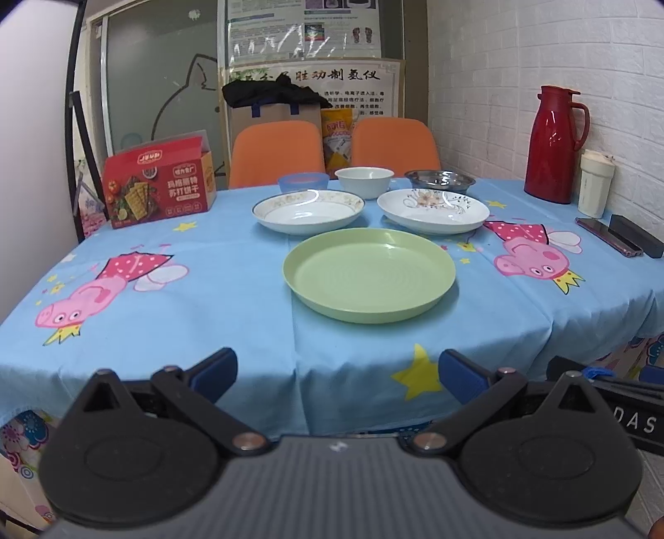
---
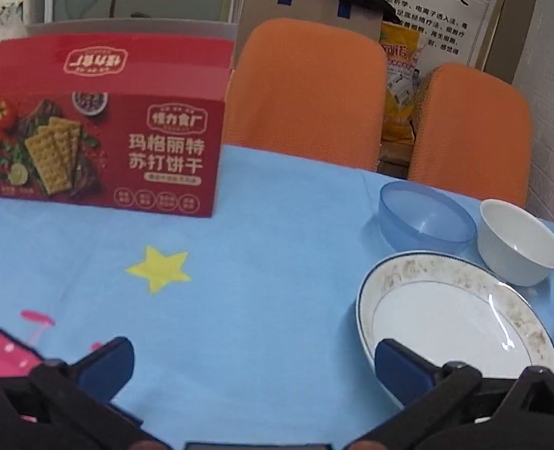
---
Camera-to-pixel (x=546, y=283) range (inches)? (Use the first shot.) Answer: about 11.9 inches
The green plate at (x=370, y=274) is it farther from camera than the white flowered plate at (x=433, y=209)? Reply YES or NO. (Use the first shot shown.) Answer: NO
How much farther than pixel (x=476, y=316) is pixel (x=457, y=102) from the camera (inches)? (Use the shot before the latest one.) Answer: about 34.4 inches
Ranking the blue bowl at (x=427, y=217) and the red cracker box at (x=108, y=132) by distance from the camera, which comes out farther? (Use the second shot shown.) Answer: the blue bowl
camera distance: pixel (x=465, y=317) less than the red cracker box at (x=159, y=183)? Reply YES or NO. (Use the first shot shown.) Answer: YES
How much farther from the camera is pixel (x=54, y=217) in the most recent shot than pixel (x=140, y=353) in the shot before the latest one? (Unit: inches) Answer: 2.6 inches
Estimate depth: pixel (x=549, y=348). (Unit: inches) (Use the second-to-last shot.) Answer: about 9.6 inches
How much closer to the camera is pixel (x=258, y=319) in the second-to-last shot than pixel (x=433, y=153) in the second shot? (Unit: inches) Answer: 22.6 inches
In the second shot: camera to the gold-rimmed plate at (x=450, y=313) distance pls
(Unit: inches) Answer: about 10.6 inches
